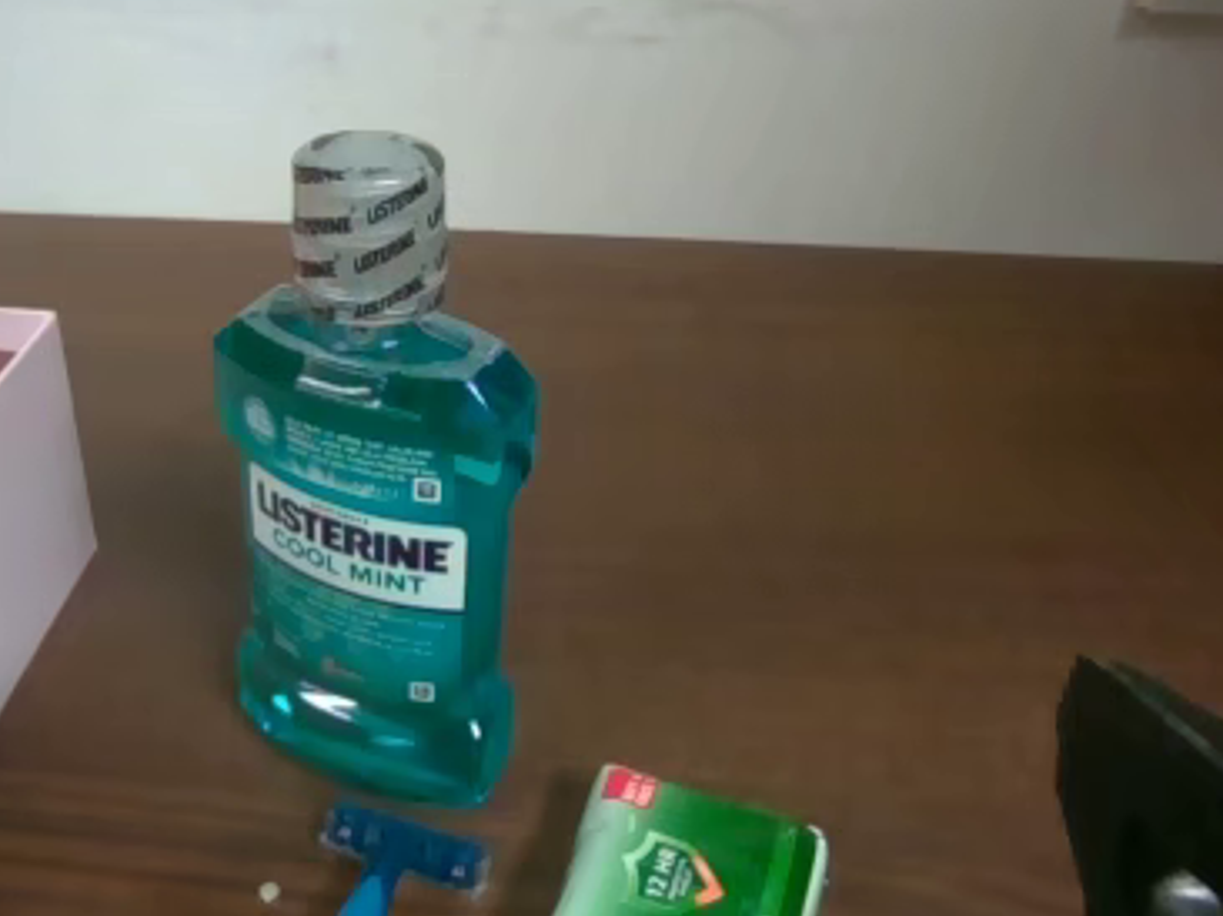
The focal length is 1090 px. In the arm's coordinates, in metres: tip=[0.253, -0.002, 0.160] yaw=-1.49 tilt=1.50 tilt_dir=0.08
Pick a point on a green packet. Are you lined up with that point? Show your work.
Green packet: pixel (693, 864)
Going straight down, the gripper lands: below the picture
Offset right in the picture ~ 0.058 m
Offset up in the picture ~ 0.092 m
Picture right, in the arm's axes = (cos(yaw), sin(yaw)) = (cos(-1.49), sin(-1.49)) = (0.081, -0.997)
Picture up, in the arm's axes = (-sin(yaw), cos(yaw)) = (0.997, 0.081)
Move = offset right * picture right + offset up * picture up = 0.058 * (0.081, -0.997) + 0.092 * (0.997, 0.081) = (0.096, -0.050) m
Goal = tip + move = (0.253, -0.002) + (0.096, -0.050) = (0.349, -0.052) m
Length of the move = sqrt(0.096**2 + (-0.050)**2) = 0.108 m
Lined up (within 0.02 m)? 0.108 >= 0.02, so no
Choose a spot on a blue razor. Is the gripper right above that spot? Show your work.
Blue razor: pixel (382, 840)
Going straight down, the gripper lands: below the picture
Offset right in the picture ~ -0.014 m
Offset up in the picture ~ 0.111 m
Picture right, in the arm's axes = (cos(yaw), sin(yaw)) = (cos(-1.49), sin(-1.49)) = (0.081, -0.997)
Picture up, in the arm's axes = (-sin(yaw), cos(yaw)) = (0.997, 0.081)
Move = offset right * picture right + offset up * picture up = -0.014 * (0.081, -0.997) + 0.111 * (0.997, 0.081) = (0.110, 0.023) m
Goal = tip + move = (0.253, -0.002) + (0.110, 0.023) = (0.363, 0.021) m
Length of the move = sqrt(0.110**2 + 0.023**2) = 0.112 m
Lined up (within 0.02 m)? 0.112 >= 0.02, so no
